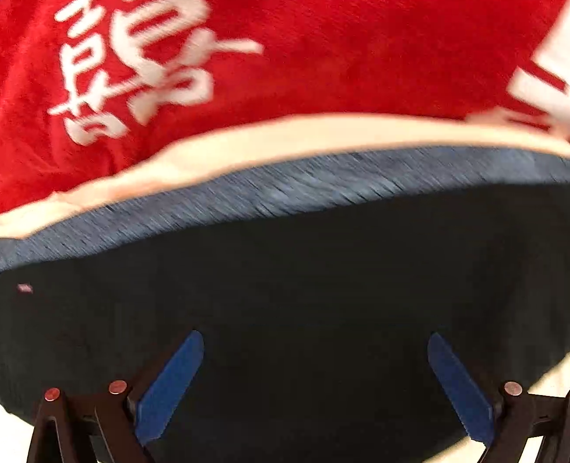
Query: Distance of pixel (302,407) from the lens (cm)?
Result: 13.2 centimetres.
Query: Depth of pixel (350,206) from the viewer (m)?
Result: 0.169 metres.
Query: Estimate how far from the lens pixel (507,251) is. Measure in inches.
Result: 5.8 inches.
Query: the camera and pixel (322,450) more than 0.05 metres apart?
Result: Yes.
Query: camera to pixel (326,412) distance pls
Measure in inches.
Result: 5.1 inches.
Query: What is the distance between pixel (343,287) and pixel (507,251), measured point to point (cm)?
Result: 12.7 centimetres.
